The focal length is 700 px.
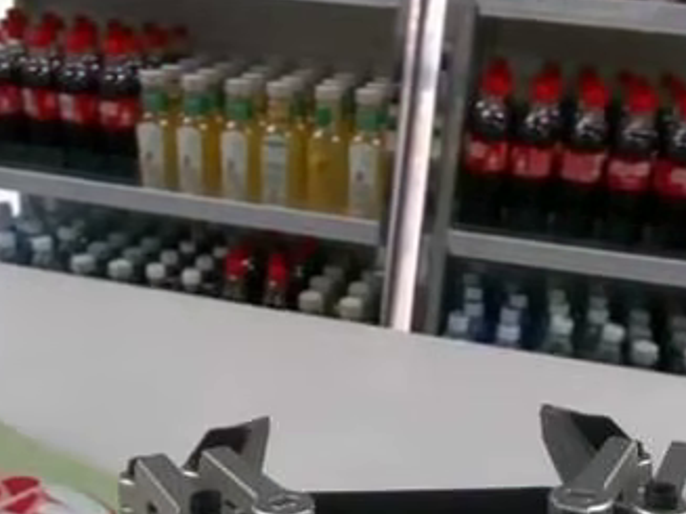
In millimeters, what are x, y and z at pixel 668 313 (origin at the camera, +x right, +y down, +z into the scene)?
(582, 101, 1197)

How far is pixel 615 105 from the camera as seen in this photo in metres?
1.045

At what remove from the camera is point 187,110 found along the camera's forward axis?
1.159 metres

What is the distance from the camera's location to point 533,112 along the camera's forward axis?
3.358ft

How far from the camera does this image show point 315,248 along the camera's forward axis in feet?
4.357

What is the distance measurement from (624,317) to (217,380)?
0.893 m

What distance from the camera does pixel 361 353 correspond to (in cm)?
54.4

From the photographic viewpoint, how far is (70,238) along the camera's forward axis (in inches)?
53.19

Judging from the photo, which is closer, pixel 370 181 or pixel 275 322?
pixel 275 322

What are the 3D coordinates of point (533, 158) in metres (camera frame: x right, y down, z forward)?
(0.289, -0.148, 1.033)

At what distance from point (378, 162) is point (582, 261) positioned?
1.141 ft

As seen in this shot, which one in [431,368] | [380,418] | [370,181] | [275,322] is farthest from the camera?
[370,181]

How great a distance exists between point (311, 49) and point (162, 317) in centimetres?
91.5

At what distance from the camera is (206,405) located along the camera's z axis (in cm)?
46.6

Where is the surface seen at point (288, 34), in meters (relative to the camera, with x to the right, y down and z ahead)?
(-0.104, -0.434, 1.383)

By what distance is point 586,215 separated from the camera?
1044 mm

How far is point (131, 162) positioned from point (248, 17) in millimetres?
392

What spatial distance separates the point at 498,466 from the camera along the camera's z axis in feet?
1.366

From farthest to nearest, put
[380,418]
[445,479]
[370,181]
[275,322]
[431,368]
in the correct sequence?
[370,181]
[275,322]
[431,368]
[380,418]
[445,479]

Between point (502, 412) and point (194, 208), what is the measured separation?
0.807 m

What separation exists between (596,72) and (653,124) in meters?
0.287

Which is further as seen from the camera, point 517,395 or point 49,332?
point 49,332
